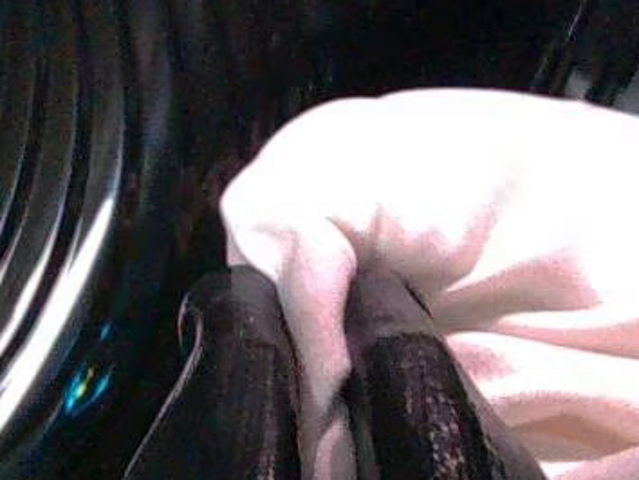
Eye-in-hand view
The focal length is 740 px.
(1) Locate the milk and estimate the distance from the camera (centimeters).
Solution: I'd need a view that shows the milk, and this one doesn't.
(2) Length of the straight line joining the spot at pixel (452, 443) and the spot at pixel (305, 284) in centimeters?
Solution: 2.4 centimeters
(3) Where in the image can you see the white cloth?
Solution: (535, 269)
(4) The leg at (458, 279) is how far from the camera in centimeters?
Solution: I can't tell, because I don't see any leg.
